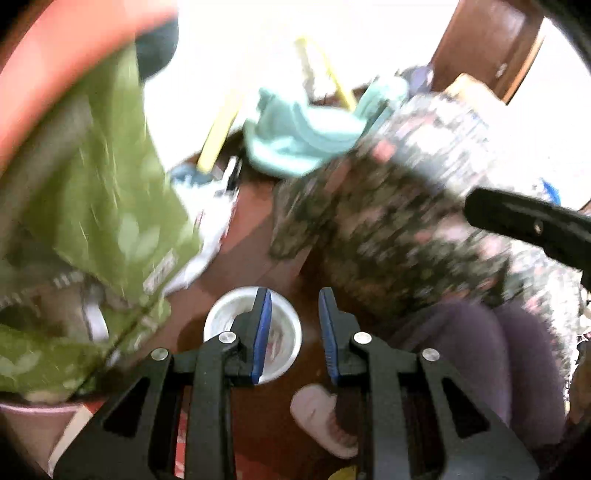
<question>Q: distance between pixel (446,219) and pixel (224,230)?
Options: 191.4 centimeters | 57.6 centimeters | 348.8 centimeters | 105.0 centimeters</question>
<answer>57.6 centimeters</answer>
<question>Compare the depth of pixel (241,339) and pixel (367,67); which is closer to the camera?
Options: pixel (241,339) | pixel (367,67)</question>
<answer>pixel (241,339)</answer>
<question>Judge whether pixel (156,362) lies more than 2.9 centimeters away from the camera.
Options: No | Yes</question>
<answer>Yes</answer>
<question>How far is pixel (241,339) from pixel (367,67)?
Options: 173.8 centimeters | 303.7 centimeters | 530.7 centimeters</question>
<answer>173.8 centimeters</answer>
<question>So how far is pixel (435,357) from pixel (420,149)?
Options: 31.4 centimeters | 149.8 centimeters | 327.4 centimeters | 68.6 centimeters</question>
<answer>31.4 centimeters</answer>
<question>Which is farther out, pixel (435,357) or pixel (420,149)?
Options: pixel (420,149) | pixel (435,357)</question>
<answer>pixel (420,149)</answer>
